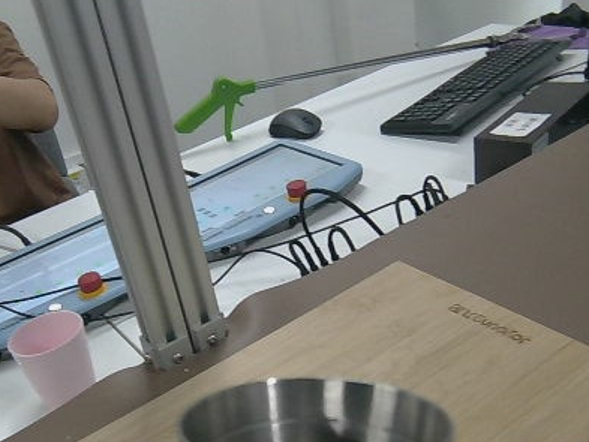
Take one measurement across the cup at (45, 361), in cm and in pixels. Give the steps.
Physical size: about 6.9 cm
Endpoints: (24, 375), (85, 337)
Apparent size = sqrt((85 - 24)^2 + (375 - 337)^2) = 72 px
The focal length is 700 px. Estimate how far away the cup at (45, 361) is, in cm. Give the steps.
Distance = focal length * physical size / apparent size = 700 * 6.9 / 72 = 67.1 cm
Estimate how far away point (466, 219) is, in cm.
68.2
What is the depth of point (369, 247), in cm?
66.9
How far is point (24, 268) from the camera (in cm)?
94.2
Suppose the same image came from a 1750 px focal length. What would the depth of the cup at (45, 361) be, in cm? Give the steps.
Distance = focal length * physical size / apparent size = 1750 * 6.9 / 72 = 167.7 cm
